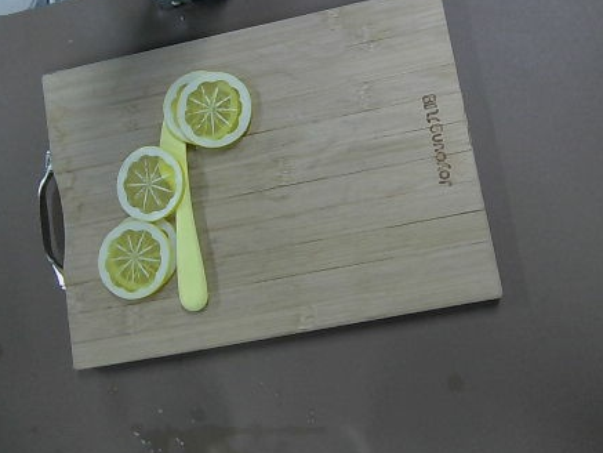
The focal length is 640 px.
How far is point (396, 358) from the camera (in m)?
0.472
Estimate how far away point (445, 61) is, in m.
0.476
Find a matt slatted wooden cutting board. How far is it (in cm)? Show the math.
Position in the image: (341, 214)
Opposite edges: (64, 212), (469, 141)
Size in the image = sqrt((469 - 64)^2 + (212 - 141)^2) = 411 px
Actual size: about 32.1 cm
Distance = focal length * actual size / size in the image = 640 * 32.1 / 411 = 50.0 cm
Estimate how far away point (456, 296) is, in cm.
45.5
